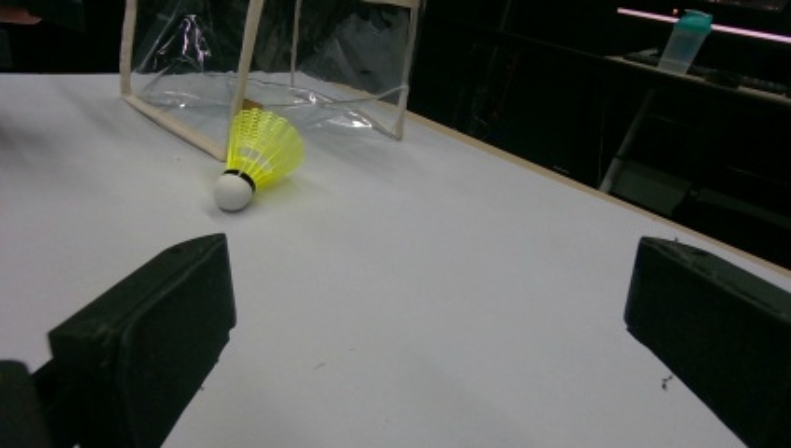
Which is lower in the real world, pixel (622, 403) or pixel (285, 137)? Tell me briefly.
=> Of pixel (622, 403) and pixel (285, 137), pixel (622, 403) is lower.
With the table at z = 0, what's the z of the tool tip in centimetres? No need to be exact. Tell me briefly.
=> The tool tip's height over the table is 10 cm.
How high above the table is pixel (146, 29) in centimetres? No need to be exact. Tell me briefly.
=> Relative to the table, the height of pixel (146, 29) is 8 cm.
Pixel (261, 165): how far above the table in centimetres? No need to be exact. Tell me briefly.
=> Pixel (261, 165) is 3 cm above the table.
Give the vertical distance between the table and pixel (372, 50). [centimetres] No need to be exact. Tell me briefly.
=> Pixel (372, 50) is 10 cm above the table.
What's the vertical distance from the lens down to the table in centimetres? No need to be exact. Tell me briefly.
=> The camera is 16 cm above the table.
